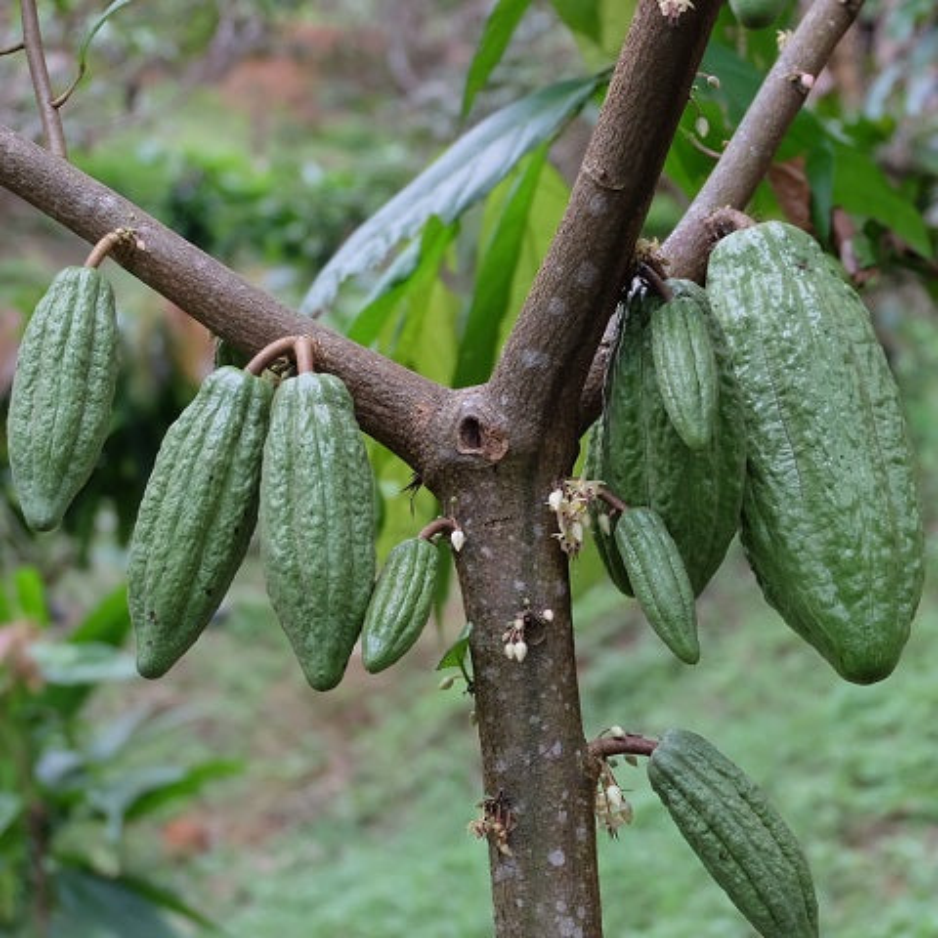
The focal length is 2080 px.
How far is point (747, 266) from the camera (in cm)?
83.7
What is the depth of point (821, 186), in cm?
115.4
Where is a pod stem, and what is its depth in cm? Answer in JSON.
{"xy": [284, 348], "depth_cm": 80.2}
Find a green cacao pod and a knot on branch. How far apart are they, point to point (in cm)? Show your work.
Green cacao pod: pixel (821, 450), depth ≈ 79.8 cm
Knot on branch: pixel (479, 432), depth ≈ 79.9 cm
Gap across the image ≈ 13.1 cm
Depth gap = 79.9 - 79.8 = 0.1 cm
Straight-line distance = sqrt(gap across the image^2 + depth gap^2) = sqrt(13.1^2 + 0.1^2) = 13.1 cm
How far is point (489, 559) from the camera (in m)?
0.794
